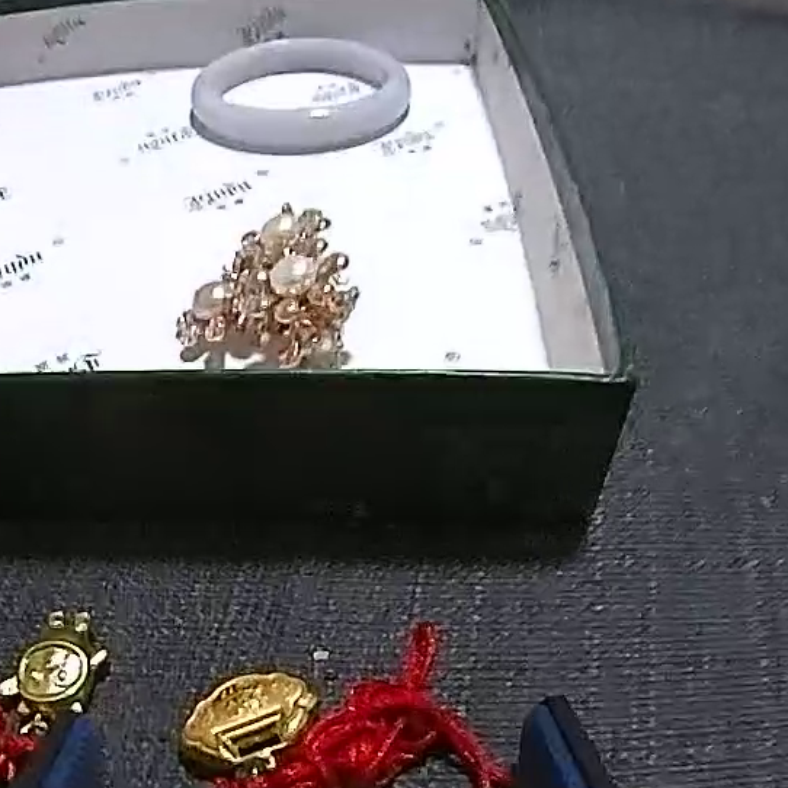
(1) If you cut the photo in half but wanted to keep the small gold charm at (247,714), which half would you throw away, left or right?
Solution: right
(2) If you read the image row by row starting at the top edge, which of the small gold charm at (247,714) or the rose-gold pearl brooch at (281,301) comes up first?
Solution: the rose-gold pearl brooch
